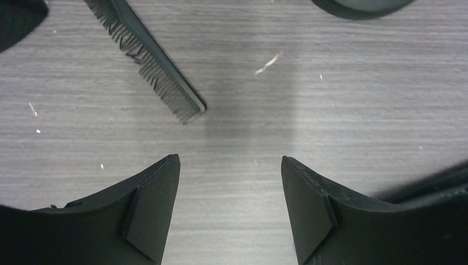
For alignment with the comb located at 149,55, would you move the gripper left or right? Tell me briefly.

From what I can see, left.

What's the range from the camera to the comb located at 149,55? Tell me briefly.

Maybe 17.6 centimetres.

